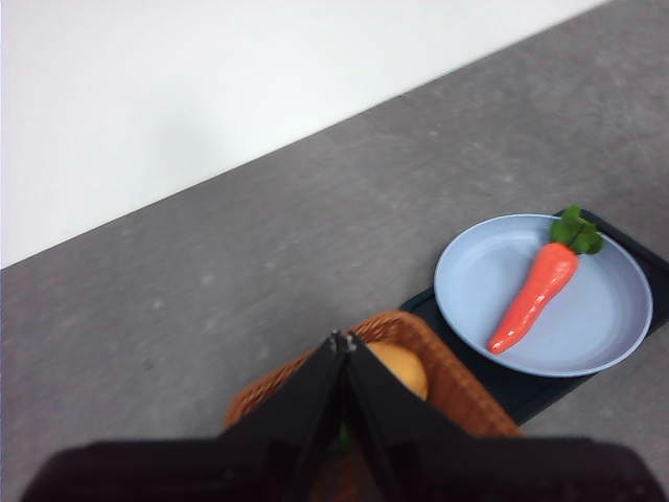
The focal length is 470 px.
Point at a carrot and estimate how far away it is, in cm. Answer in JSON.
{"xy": [575, 235], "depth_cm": 49.7}
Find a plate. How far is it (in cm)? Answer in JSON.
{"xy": [593, 324], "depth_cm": 46.7}
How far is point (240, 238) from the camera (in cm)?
65.3
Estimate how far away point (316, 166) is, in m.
0.732
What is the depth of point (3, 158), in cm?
59.4
